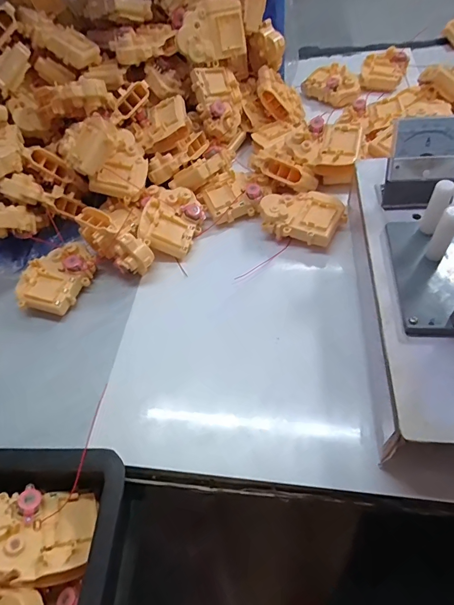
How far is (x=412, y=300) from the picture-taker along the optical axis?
312mm

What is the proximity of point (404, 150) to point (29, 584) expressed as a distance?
0.489 metres

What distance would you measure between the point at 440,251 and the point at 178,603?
1.771ft

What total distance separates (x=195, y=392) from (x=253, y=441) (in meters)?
0.076

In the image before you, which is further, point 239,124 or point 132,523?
point 239,124

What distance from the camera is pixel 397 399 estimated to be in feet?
0.893

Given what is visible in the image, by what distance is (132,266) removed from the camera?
0.432 metres

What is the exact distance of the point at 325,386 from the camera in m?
0.364

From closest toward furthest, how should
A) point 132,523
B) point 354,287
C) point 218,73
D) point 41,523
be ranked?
1. point 41,523
2. point 132,523
3. point 354,287
4. point 218,73

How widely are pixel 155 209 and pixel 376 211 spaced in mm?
255

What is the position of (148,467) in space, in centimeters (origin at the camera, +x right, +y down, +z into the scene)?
(-7.0, 14.8, 33.3)

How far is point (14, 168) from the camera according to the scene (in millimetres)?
445

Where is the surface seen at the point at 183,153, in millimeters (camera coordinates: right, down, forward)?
(-59, -204, 507)

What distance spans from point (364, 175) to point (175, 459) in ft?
1.182

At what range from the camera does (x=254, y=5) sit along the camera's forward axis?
510 millimetres

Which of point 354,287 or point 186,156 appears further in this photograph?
point 186,156

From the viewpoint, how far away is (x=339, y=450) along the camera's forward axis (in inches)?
13.04

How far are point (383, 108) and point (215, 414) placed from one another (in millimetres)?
494

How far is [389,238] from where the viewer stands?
355 mm

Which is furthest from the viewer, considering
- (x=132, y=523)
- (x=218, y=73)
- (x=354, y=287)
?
(x=218, y=73)

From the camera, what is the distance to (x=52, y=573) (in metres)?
0.288

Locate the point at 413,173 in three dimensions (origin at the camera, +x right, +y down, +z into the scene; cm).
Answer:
(17.8, -12.3, 35.5)

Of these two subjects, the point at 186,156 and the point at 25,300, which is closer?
the point at 25,300
